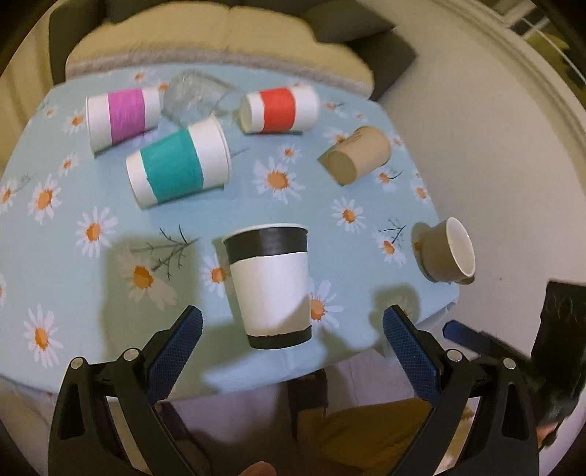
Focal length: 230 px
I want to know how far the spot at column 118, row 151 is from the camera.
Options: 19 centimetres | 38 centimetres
19 centimetres
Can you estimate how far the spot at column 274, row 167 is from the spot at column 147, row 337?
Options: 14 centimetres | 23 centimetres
23 centimetres
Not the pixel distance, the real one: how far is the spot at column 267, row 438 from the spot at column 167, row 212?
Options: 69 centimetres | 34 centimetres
69 centimetres
